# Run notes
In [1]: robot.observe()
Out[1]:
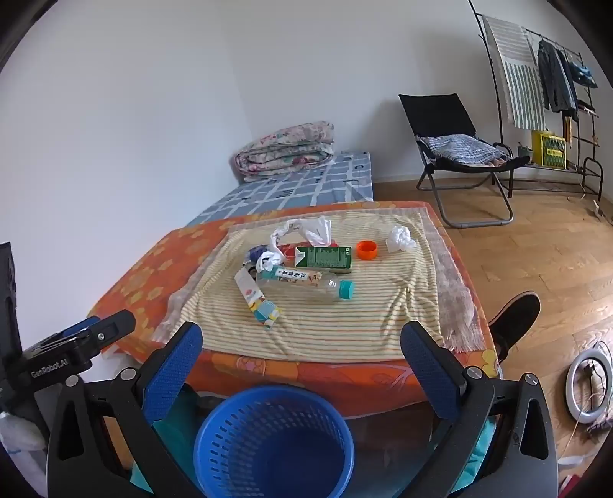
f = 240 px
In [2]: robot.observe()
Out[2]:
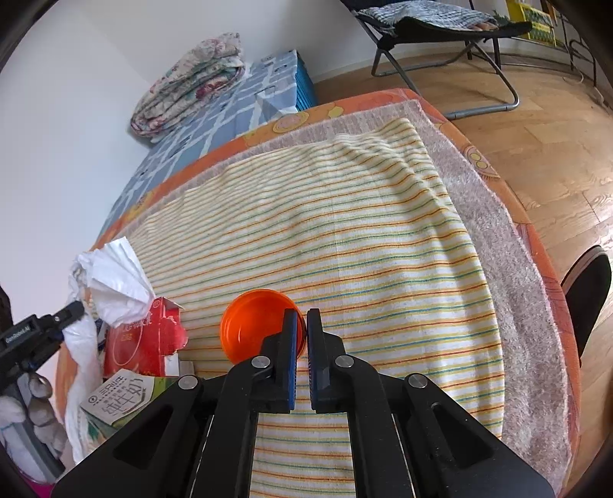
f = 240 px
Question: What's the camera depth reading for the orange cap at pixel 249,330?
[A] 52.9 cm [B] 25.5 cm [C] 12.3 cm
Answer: C

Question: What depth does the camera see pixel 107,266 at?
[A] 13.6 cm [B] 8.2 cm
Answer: A

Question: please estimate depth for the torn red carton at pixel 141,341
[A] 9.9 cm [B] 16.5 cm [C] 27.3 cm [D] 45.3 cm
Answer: B

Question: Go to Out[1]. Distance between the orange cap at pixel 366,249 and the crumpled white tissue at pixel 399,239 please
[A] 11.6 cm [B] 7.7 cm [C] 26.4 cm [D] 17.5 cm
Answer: B

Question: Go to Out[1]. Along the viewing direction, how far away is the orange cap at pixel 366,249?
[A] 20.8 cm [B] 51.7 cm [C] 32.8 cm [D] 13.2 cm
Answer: B

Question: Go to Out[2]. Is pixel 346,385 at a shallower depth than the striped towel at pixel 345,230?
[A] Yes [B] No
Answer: A

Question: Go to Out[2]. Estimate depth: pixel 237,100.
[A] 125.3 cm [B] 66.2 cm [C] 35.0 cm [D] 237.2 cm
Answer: B

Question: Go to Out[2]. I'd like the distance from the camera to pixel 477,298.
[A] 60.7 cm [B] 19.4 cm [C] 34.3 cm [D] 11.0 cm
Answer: D

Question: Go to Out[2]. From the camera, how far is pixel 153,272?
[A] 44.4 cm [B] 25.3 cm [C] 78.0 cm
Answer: B

